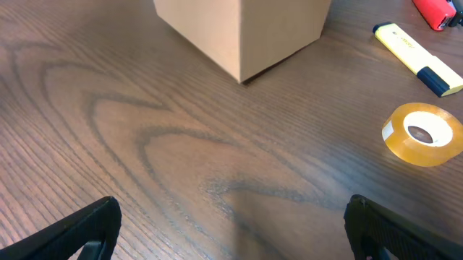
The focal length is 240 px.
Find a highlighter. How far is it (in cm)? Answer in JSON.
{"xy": [443, 80], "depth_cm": 22.8}
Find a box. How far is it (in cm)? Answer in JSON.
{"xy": [248, 32], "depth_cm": 21.2}
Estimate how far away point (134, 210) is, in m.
0.200
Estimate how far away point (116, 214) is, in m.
0.094
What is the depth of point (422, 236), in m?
0.064
